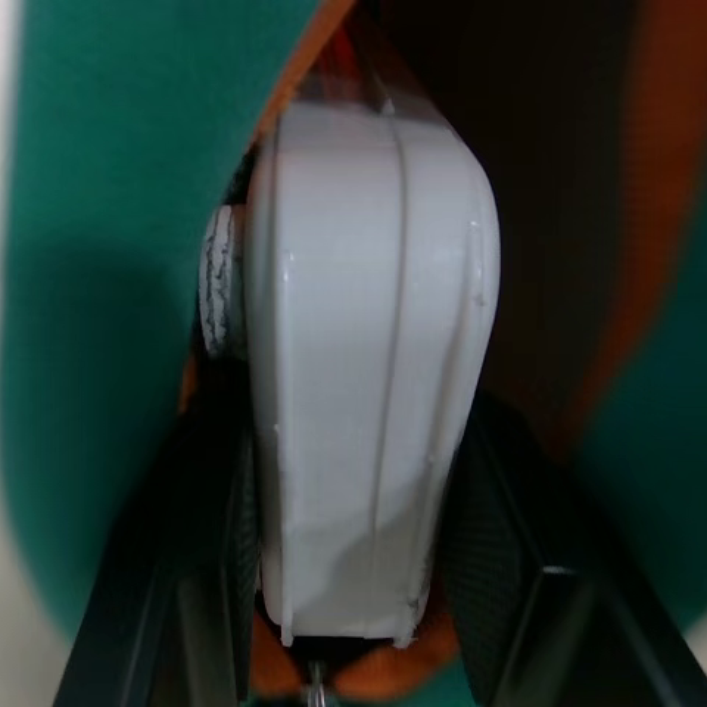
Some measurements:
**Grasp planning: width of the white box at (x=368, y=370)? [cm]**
2.7 cm.

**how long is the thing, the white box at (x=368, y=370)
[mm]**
82 mm.

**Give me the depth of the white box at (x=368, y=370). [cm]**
6.5 cm.

